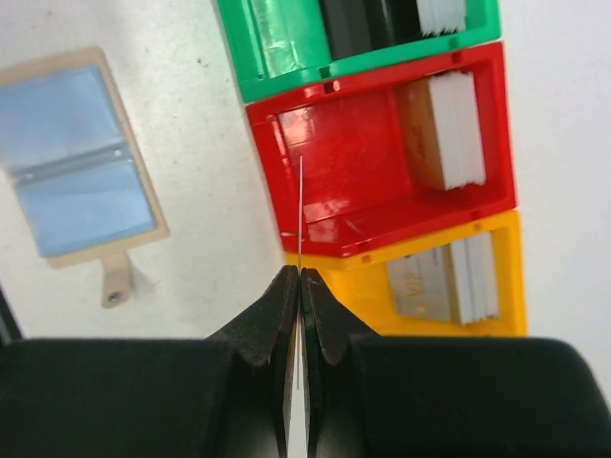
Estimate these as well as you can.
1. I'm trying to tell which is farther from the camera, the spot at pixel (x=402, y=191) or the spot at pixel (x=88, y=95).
spot at pixel (x=402, y=191)
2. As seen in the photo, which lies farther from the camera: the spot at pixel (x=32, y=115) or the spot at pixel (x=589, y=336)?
spot at pixel (x=589, y=336)
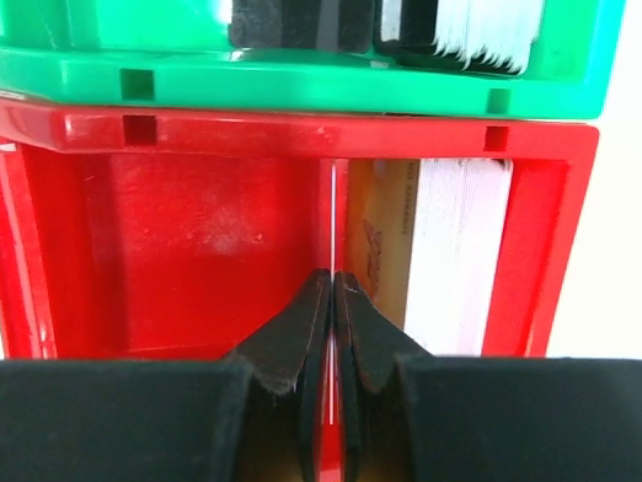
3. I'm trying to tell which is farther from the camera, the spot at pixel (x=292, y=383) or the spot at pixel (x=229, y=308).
spot at pixel (x=229, y=308)
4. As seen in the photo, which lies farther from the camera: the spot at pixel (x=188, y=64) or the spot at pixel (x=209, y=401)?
spot at pixel (x=188, y=64)
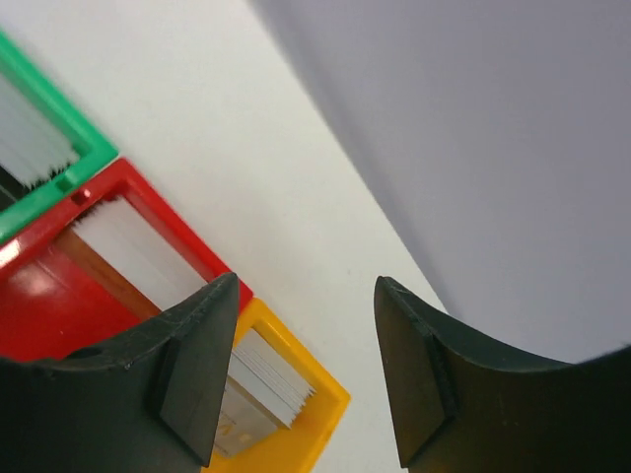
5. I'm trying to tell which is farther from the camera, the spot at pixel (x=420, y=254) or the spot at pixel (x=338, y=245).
spot at pixel (x=420, y=254)
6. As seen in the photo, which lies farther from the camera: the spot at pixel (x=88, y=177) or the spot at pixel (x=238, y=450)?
spot at pixel (x=238, y=450)
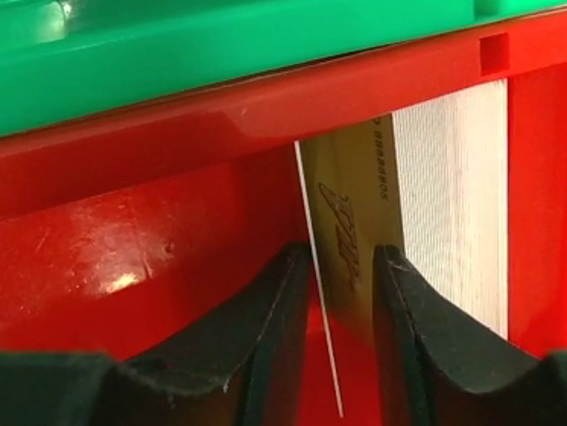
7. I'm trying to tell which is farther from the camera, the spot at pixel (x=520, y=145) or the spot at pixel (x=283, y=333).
spot at pixel (x=520, y=145)
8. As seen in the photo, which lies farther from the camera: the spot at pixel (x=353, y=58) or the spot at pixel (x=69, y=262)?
spot at pixel (x=69, y=262)
